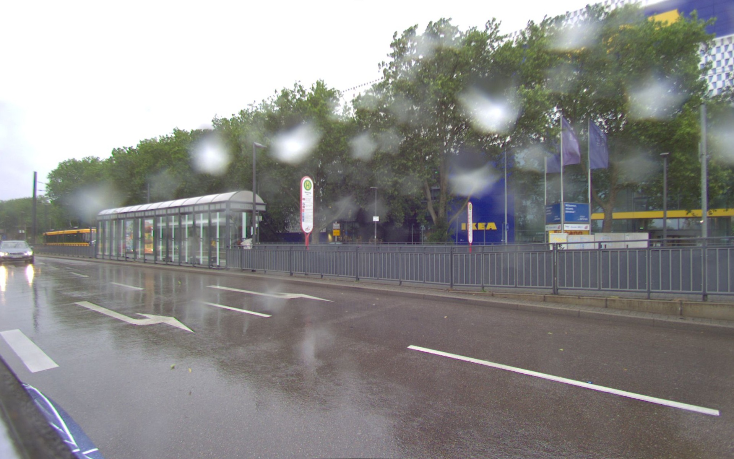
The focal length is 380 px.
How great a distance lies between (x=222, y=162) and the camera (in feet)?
130

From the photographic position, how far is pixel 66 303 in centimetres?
867

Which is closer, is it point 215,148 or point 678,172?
point 678,172

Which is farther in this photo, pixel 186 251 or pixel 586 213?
pixel 586 213

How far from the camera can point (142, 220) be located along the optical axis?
24093mm

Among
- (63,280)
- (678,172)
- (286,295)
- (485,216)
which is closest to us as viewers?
(286,295)

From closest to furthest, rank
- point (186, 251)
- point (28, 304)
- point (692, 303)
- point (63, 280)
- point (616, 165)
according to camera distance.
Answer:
1. point (692, 303)
2. point (28, 304)
3. point (63, 280)
4. point (186, 251)
5. point (616, 165)

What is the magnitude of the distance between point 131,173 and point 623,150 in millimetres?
65512

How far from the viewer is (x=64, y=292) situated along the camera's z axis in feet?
35.5

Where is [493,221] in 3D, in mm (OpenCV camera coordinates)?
(20161, -968, 58179)

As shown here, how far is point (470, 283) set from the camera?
8.28 meters

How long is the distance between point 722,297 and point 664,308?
31.8 inches

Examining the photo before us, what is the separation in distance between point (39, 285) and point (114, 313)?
7.46 m

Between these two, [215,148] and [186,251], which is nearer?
[186,251]

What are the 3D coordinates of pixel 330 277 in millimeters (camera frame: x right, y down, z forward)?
(-928, 1448, 11477)

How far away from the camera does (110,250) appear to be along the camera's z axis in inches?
1036

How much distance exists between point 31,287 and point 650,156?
37.0 metres

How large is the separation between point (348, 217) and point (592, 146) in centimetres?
4025

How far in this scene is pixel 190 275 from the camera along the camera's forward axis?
15006 millimetres

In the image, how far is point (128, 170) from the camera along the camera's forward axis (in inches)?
2557

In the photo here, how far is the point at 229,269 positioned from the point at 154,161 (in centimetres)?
5167

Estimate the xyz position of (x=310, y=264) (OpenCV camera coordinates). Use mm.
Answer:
(-1563, 1068, 11682)

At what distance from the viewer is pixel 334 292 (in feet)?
32.6
